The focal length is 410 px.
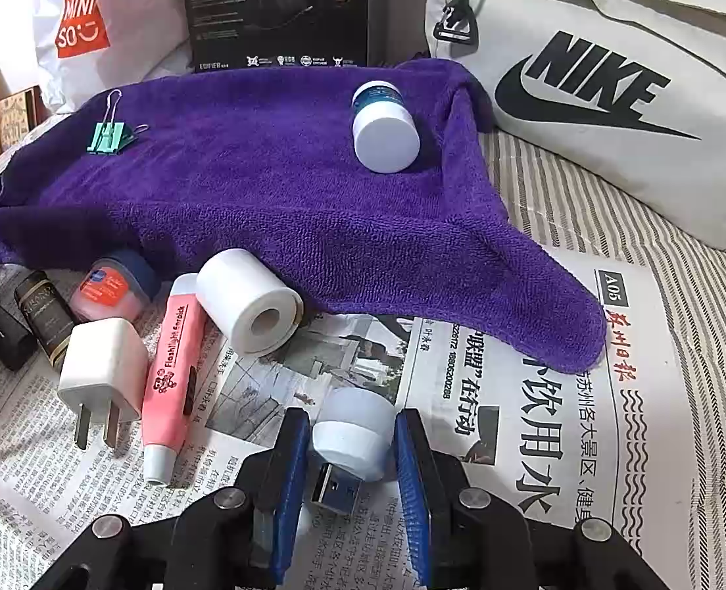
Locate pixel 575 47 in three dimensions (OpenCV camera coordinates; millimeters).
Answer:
(139, -164, 203)

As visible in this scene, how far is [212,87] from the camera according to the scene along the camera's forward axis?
29.5cm

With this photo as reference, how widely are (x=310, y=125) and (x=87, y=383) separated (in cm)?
23.2

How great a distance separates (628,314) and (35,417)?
25.3cm

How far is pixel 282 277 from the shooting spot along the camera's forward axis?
0.493 ft

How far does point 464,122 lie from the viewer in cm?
21.2

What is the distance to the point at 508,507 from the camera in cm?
7.1

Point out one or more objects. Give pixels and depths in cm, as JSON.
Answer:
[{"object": "white tape roll", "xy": [249, 300], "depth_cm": 12.8}, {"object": "white plug adapter", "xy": [101, 372], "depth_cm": 10.9}, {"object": "Vaseline jar", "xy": [114, 287], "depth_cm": 14.3}, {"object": "pink highlighter", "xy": [173, 379], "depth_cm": 12.3}, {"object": "small white USB light", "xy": [354, 431], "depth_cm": 10.3}, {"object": "grey Nike bag", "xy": [640, 70], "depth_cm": 18.1}]

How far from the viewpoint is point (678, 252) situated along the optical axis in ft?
0.648

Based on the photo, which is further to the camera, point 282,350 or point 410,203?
point 410,203

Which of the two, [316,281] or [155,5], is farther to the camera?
[155,5]

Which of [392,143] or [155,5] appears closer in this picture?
[392,143]

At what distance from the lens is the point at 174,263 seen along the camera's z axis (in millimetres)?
159

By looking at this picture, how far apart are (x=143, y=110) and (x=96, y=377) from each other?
29.8 cm

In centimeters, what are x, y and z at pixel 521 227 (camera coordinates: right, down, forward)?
(8.4, -3.6, 20.1)

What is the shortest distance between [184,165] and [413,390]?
20.7 centimetres

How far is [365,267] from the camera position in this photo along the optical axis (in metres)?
0.143

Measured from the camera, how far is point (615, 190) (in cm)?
24.2
